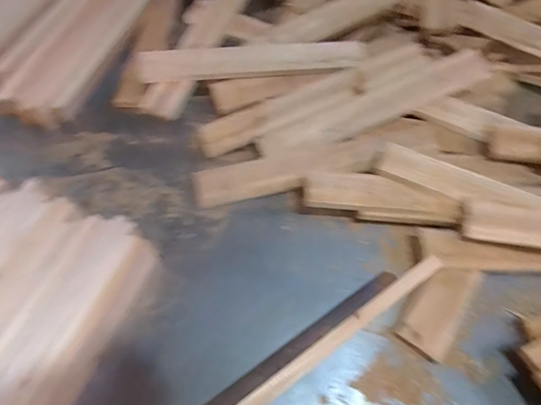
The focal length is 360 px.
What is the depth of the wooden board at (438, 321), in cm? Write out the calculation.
Endpoints: (476, 270), (433, 361)
True size ≈ 16.2 cm
Apparent size = sqrt((476 - 433)^2 + (361 - 270)^2) = 101 px
Depth = focal length * true size / apparent size = 360 * 16.2 / 101 = 57.7 cm
